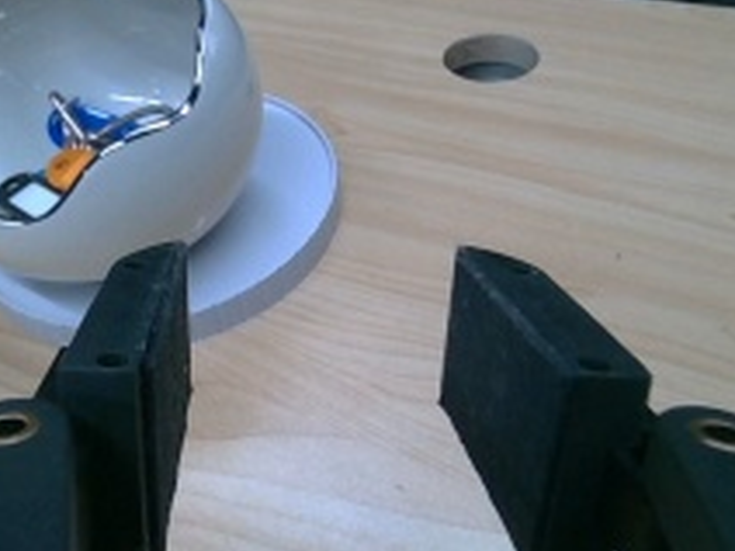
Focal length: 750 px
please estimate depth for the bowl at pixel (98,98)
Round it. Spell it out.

Thirteen inches.

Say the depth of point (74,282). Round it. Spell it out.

Ten inches.

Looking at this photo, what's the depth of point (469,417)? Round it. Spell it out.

Four inches.

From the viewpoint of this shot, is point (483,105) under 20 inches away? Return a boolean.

True

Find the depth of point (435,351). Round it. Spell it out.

Eleven inches.

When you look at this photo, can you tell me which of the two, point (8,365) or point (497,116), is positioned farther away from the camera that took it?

Point (497,116).

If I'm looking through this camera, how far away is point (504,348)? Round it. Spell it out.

Four inches.

